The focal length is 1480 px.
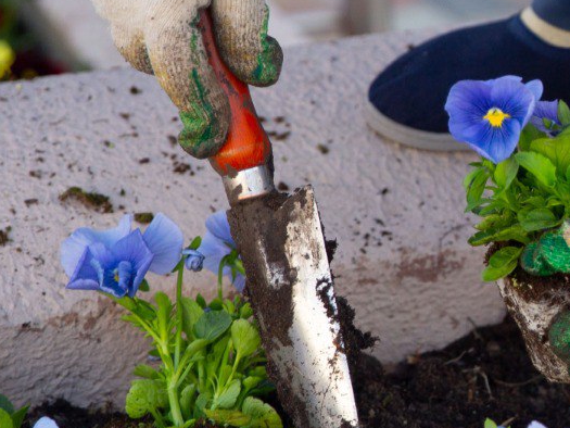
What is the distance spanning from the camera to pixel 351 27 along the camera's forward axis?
3133 millimetres

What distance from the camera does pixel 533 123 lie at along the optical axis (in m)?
1.46

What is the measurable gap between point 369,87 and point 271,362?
0.63 metres

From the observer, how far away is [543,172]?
139 cm

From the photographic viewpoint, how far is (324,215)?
71.9 inches

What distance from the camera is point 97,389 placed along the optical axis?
5.64 feet

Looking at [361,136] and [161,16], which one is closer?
[161,16]

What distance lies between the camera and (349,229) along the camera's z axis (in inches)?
71.2

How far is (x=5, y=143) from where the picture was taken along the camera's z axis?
1916 mm

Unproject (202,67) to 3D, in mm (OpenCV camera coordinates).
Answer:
(-86, -152, 1534)

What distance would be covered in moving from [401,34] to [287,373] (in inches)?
35.4

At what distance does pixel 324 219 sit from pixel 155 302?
1.02ft

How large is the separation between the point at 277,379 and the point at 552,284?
0.29 metres

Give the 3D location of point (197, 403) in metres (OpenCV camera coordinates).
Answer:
(-0.09, 0.19, 1.50)

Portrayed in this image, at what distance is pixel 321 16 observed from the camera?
10.5 feet

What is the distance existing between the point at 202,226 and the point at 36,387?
28 cm

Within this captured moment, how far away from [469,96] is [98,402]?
0.60 metres

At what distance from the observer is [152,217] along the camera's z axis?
1751 mm

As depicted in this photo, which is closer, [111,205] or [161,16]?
[161,16]

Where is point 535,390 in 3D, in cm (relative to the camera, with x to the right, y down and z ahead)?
(29, 20, 173)
